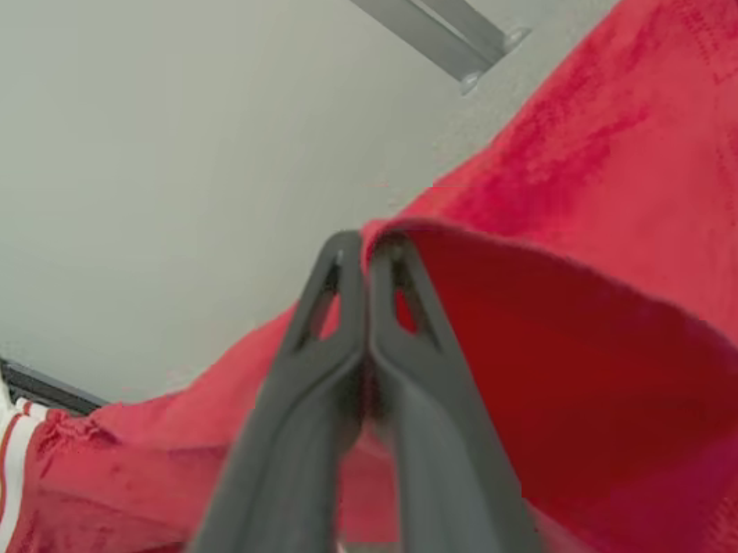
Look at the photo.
Between point (462, 56) and the garment located at (636, 252), which is further from where the shot was taken?
point (462, 56)
Which sits in front relative to the camera, point (626, 423) or point (179, 494)?
point (626, 423)
Tell me which of point (237, 287) and point (552, 96) is more distant from the lens.
point (237, 287)
From the viewpoint of this shot, is point (122, 269) under 230 cm away? (Y/N)
Y
Tell me the distance between the garment located at (636, 252) and point (552, 96).
8.6 cm
How far away does point (608, 229) sit from the point where this was shot?
25.3 cm
What is the direct line distance between point (626, 423) and point (122, 269)?
100.4 cm
From point (237, 287), how far is point (608, 229)?
88.0 cm
